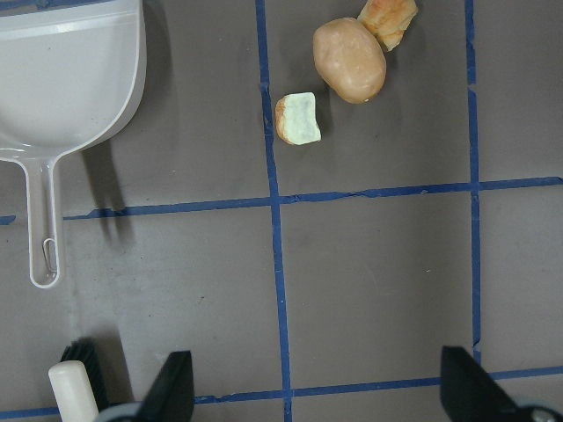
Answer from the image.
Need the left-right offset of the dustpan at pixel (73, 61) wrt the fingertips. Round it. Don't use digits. left: twenty-five centimetres
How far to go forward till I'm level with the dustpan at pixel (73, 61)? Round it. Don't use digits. thirty-two centimetres
